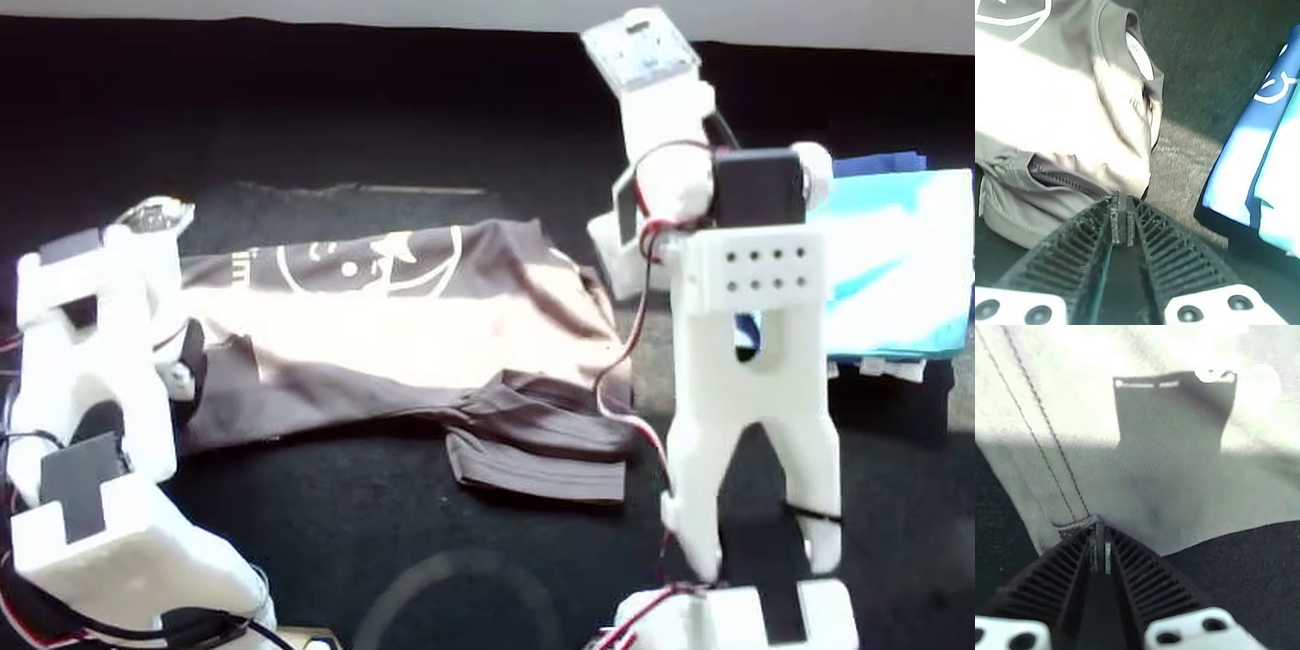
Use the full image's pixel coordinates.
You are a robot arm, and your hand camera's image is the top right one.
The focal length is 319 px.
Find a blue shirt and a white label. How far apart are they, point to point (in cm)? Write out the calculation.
Blue shirt: at (1237, 163), depth ~ 24.5 cm
White label: at (1138, 53), depth ~ 27.4 cm
Difference in the image plane ~ 11.9 cm
Depth difference = 27.4 - 24.5 = 2.9 cm
Straight-line distance = sqrt(difference in the image plane**2 + depth difference**2) = sqrt(11.9**2 + 2.9**2) = 12.2 cm
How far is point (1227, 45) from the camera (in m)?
0.28
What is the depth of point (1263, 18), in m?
0.28
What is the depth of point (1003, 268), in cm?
28.5
